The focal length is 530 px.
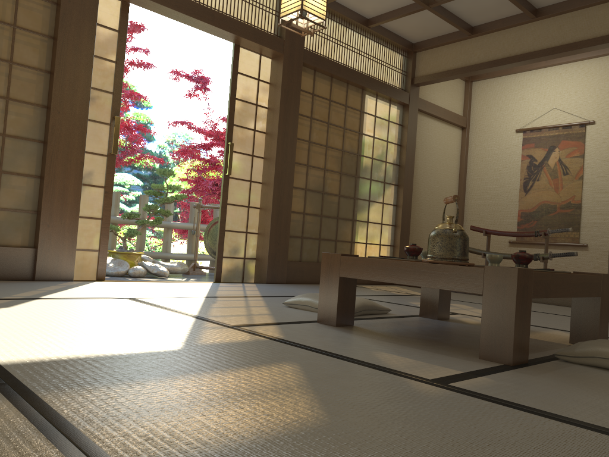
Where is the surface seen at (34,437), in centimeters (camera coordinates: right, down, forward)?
(-47, 36, 92)

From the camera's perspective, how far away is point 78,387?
1.24m

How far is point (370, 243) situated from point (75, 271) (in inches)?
132

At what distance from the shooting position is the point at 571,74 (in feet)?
21.3

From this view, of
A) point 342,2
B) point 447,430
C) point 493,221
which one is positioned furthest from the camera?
point 493,221

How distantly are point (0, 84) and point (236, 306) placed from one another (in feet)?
7.33

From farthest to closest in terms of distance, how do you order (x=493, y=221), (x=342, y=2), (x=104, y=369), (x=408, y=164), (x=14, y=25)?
(x=493, y=221) > (x=408, y=164) > (x=342, y=2) > (x=14, y=25) > (x=104, y=369)

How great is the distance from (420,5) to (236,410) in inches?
202

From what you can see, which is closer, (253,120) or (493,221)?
(253,120)

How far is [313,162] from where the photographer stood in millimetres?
5538

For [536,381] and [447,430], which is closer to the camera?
[447,430]

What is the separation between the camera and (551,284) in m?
2.09

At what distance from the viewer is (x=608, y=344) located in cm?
204

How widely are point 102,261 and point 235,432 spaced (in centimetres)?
346

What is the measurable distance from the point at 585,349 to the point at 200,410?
1551 mm

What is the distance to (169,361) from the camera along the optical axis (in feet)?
5.11

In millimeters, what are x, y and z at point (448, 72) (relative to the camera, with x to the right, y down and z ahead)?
(1679, -1818, 6167)

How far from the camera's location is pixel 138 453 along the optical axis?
0.89 m

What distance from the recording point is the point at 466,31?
19.2ft

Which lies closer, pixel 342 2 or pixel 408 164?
pixel 342 2

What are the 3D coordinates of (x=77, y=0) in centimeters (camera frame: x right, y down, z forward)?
(-163, -164, 379)

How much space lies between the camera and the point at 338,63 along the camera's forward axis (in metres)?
5.64

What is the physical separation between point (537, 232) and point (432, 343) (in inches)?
163
